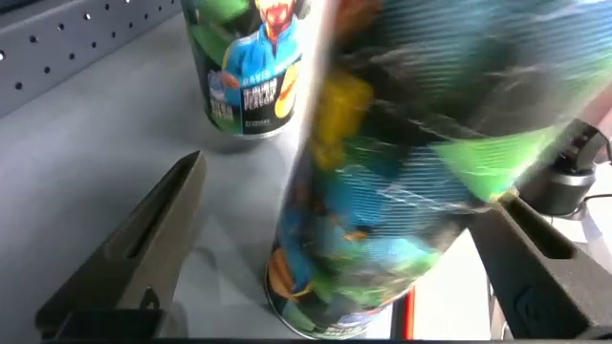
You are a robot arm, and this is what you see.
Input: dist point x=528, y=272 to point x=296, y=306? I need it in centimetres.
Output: That's roughly 8.8 centimetres.
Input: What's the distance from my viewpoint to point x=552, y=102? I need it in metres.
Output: Roughly 0.061 metres from the viewpoint.
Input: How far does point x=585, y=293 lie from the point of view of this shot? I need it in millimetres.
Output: Looks like 68 millimetres.
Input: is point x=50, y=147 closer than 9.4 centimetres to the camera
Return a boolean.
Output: false
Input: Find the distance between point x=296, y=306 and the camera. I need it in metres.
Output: Close to 0.135 metres.
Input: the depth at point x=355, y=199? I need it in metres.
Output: 0.082 metres from the camera.
